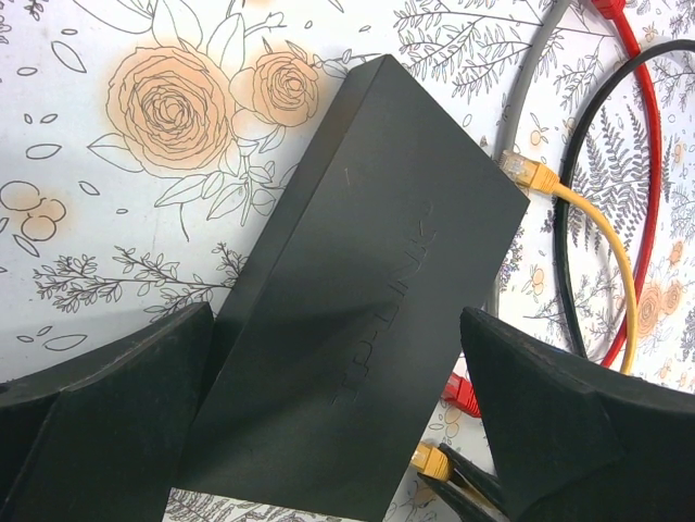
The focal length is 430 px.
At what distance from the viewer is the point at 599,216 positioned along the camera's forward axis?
24.8 centimetres

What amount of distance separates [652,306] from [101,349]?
1.270 ft

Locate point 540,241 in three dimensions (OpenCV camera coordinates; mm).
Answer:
(117, -13, 247)

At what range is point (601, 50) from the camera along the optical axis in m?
0.248

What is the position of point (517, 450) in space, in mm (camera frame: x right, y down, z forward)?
(44, 46, 104)

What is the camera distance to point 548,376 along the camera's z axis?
0.289 feet

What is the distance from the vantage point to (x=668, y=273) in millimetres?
342

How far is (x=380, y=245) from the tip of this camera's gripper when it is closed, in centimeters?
3.1

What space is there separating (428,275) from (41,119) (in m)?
0.138

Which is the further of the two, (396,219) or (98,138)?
(396,219)

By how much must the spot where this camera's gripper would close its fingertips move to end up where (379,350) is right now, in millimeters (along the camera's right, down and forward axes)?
(17, 15, 14)

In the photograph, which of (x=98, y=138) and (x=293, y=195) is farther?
(x=293, y=195)

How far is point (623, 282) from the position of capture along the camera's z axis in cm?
28.5

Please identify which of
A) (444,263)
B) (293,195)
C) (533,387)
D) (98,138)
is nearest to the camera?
(533,387)

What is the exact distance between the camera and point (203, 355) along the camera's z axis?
14.2 centimetres

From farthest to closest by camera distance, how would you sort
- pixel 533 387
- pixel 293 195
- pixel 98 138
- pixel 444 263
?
pixel 444 263 → pixel 293 195 → pixel 98 138 → pixel 533 387

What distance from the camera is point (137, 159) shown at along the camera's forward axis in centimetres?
13.4

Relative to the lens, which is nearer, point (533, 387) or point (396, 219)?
point (533, 387)

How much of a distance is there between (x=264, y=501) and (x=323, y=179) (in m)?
0.113

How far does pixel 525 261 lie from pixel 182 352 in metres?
0.195

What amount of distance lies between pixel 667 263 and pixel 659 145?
102mm

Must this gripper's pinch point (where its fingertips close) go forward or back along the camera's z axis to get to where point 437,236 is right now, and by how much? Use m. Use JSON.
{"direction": "forward", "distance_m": 0.019}

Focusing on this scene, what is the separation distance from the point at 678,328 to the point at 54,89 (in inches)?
18.36

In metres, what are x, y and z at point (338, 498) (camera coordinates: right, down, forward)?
(0.000, 0.091, 0.165)

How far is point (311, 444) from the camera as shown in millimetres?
154

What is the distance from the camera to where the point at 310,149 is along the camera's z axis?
0.519 ft

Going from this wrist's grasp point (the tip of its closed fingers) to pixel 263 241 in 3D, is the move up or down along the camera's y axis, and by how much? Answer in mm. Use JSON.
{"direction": "up", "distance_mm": 26}
